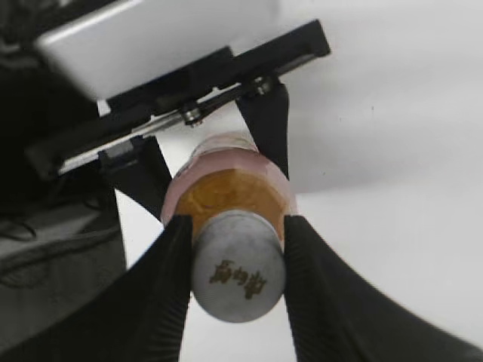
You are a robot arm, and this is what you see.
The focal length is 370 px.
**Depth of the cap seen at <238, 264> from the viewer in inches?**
roughly 4.0 inches

